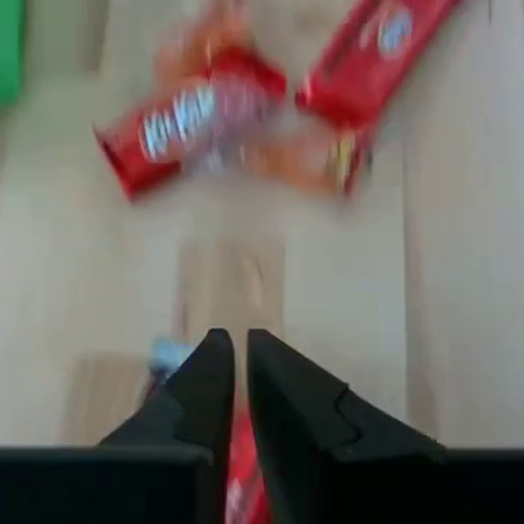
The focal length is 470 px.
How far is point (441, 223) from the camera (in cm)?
17.4
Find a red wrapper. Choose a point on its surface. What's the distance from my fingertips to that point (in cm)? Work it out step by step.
Where the fingertips would meet: pixel (240, 348), depth ≈ 11.0 cm
Red wrapper: pixel (384, 35), depth ≈ 18.1 cm
Ahead = object depth − fingertip depth = 18.1 − 11.0 = 7.1 cm
Right of the fingertips ≈ 6.3 cm
Down from the fingertips ≈ -10.9 cm
Total distance = √(ahead² + right² + down²) = √(7.1² + 6.3² + (-10.9)²) = 14.5 cm
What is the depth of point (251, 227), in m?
0.189
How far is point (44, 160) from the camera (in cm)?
21.6
